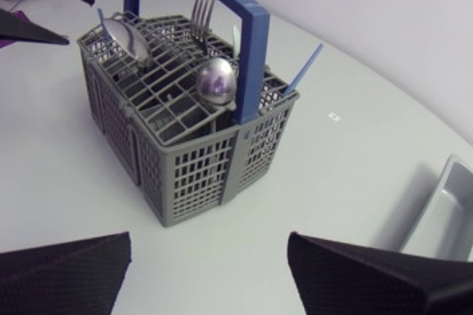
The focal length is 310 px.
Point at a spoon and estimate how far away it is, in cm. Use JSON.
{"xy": [216, 74], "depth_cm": 20.5}
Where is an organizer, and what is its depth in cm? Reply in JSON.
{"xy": [465, 225], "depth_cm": 31.2}
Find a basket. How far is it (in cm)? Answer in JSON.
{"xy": [192, 117], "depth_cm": 22.2}
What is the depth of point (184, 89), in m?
0.246
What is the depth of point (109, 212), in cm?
30.5
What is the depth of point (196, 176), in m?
0.264
